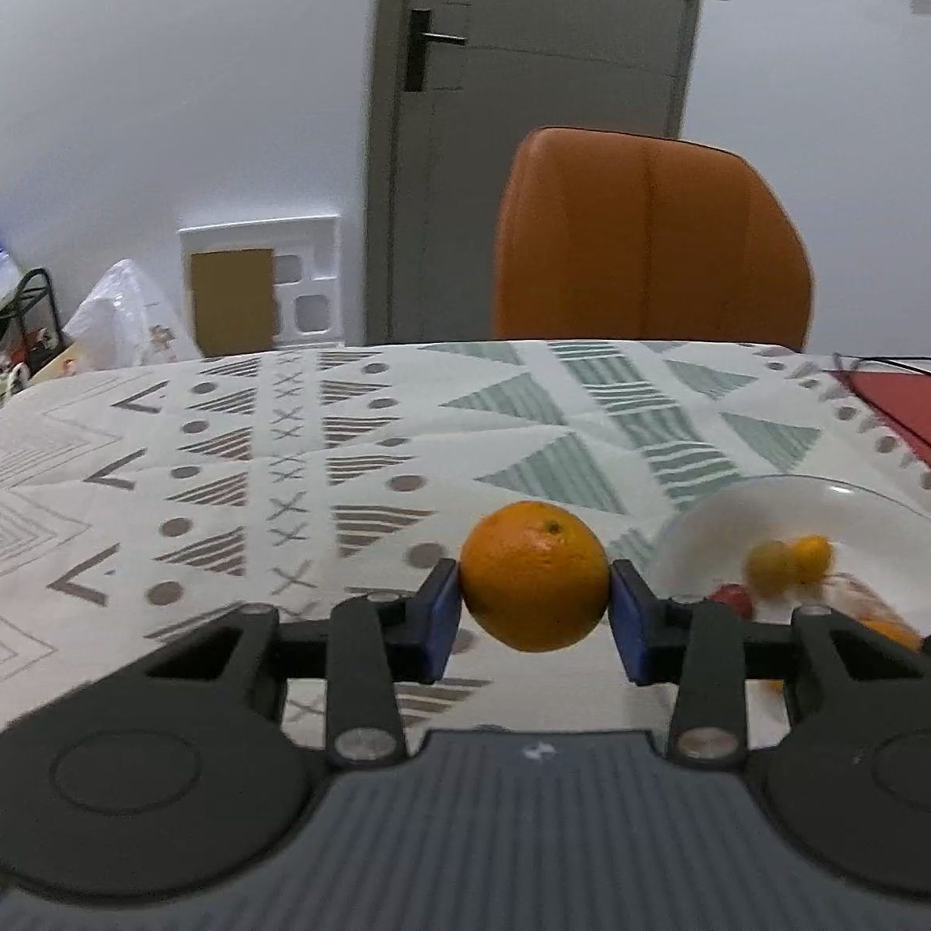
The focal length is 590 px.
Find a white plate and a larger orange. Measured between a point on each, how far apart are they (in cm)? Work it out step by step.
White plate: at (925, 575), depth ≈ 25.6 cm
Larger orange: at (533, 564), depth ≈ 12.4 cm
Difference in the image plane ≈ 21.3 cm
Depth difference = 25.6 − 12.4 = 13.2 cm
Total distance = √(difference in the image plane² + depth difference²) = √(21.3² + 13.2²) = 25.1 cm
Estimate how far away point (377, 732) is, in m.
0.06
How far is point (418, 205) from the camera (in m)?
1.49
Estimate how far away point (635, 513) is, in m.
0.30
